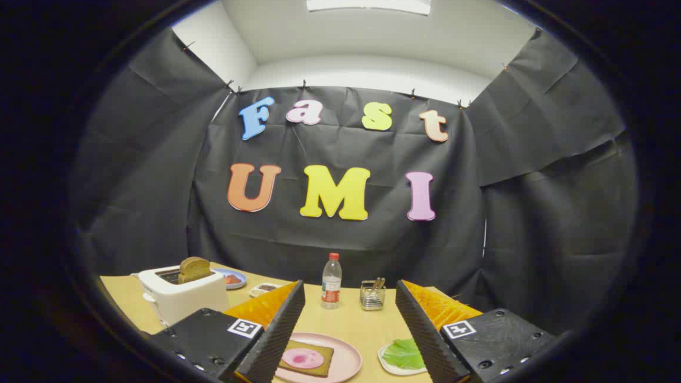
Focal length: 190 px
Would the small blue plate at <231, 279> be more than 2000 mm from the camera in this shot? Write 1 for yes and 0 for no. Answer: 0
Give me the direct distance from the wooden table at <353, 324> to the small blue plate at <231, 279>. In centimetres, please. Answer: 52.6
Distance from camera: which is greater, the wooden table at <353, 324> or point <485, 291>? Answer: point <485, 291>
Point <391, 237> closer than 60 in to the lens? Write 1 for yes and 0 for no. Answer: 1
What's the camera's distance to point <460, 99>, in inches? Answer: 45.4
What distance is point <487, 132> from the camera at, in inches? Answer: 34.0
